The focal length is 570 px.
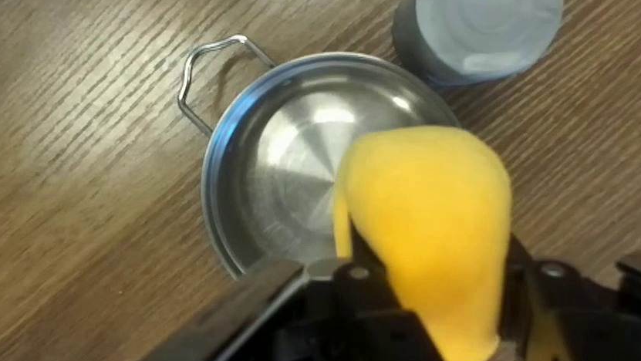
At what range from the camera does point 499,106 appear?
0.23 metres

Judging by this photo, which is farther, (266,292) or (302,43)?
(302,43)

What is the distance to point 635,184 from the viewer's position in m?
0.24

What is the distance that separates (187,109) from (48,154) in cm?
6.4

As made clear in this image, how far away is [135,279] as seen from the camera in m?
0.25

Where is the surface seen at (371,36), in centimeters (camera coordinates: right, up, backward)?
(2.1, 5.9, -23.3)

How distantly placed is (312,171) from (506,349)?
11.9cm

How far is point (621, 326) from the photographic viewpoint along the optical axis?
3.94 inches

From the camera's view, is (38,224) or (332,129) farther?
(38,224)

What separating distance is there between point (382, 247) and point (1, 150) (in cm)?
18.5

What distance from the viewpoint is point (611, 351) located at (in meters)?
0.09

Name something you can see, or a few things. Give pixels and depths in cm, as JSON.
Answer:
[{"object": "yellow plush toy", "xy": [433, 218], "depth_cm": 14.6}, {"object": "silver pot", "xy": [279, 176], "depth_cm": 23.5}]

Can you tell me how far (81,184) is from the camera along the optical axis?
247 mm

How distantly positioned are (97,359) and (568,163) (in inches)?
8.87

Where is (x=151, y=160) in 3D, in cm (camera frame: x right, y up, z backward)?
(-7.2, 0.8, -24.4)

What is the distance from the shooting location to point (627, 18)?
228 mm

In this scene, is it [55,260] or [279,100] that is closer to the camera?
[279,100]

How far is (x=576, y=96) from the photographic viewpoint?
233 millimetres
